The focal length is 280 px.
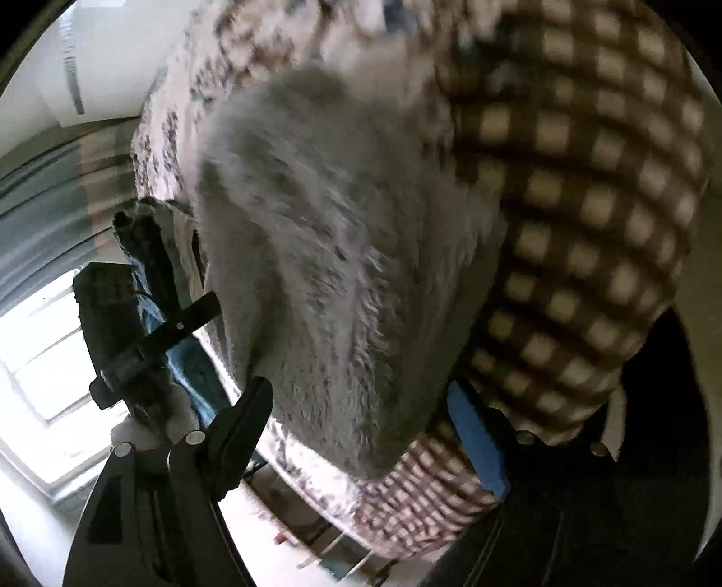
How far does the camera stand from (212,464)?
64mm

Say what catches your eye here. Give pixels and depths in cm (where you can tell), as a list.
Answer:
- bright window (41,352)
- checked cloth (587,203): 9.4 cm

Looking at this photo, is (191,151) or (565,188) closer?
(565,188)

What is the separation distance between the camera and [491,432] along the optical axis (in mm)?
79

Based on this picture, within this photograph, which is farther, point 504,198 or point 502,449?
point 504,198

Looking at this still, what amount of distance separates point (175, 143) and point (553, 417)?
0.816 meters

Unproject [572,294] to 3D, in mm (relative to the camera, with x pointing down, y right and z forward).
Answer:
(-9, 114, 117)

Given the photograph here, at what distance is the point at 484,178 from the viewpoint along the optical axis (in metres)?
0.129

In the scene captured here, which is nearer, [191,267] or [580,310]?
[580,310]

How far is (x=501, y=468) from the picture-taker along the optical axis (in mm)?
65

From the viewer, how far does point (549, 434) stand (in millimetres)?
152

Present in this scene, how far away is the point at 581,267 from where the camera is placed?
0.359 feet

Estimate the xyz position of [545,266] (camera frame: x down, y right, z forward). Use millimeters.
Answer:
(-25, 99, 123)

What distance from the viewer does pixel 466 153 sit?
13.0cm

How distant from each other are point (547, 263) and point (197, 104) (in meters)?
0.573

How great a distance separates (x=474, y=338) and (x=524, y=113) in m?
0.145

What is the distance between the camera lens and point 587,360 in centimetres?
12.0

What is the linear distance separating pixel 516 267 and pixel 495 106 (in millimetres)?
93
